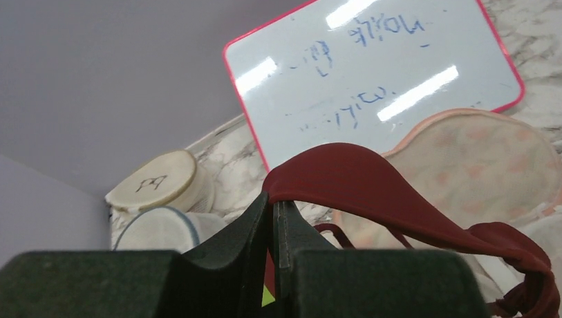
Query: Is the spot at 546,95 nearer to the point the photo was taken from than the spot at 528,182? Write 1 for yes and 0 for no.
Result: 0
Query: Say the depth of the spot at 395,238. I need it in cm. A rough figure will do.
Result: 44
Query: Looking at this photo, what's the depth of the spot at 20,79? I need it in cm. A rough figure will do.
Result: 52
Query: Depth estimate for the spot at 249,160, please. I need it in cm. A rough figure will do.
Result: 63
Query: How far is the spot at 68,47 from me, looking through this camera? I need it in cm. A rough figure will do.
Result: 51
Query: Camera distance of the spot at 533,229? I need it in cm. A rough figure will do.
Result: 36
Query: How far apart, point to point, are the spot at 533,229 and the spot at 546,95? I need it in cm. A rough figure will do.
Result: 24
